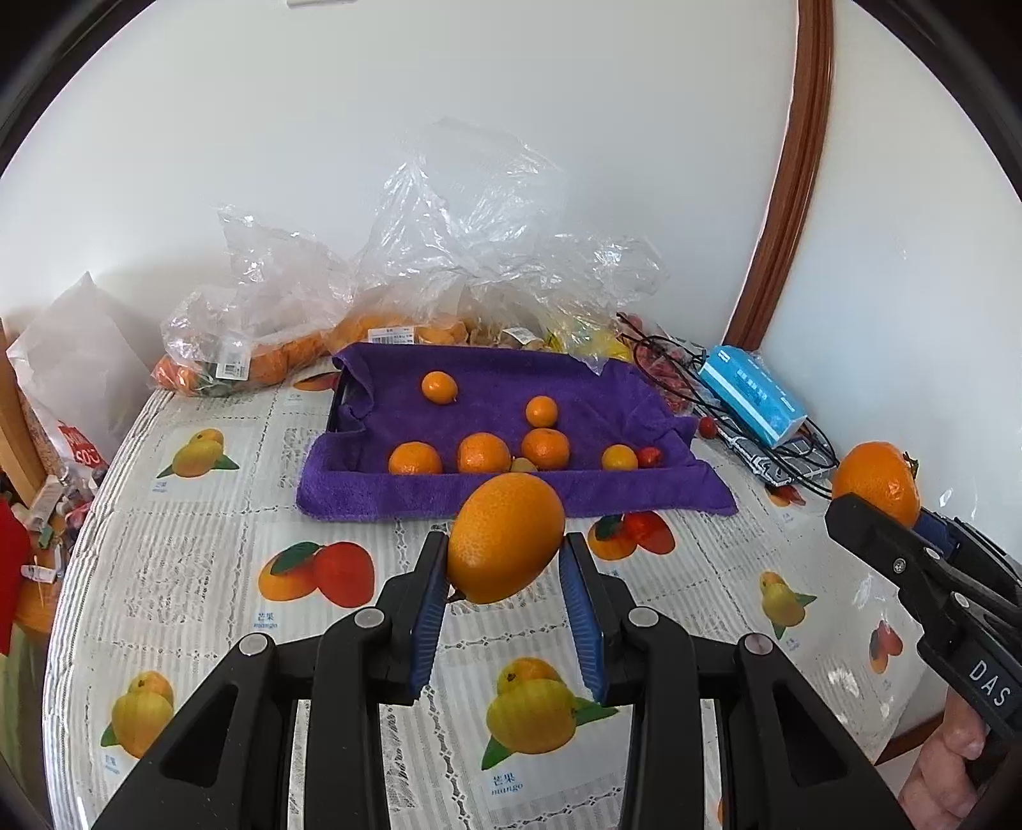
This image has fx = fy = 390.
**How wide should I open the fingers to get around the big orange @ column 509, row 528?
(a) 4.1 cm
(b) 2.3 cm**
a

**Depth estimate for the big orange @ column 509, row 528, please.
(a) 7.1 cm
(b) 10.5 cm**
b

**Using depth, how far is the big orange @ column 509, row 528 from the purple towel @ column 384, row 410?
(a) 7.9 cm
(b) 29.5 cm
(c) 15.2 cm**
b

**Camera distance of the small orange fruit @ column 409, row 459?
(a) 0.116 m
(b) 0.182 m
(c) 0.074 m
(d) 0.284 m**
d

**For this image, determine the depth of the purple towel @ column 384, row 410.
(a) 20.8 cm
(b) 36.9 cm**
b

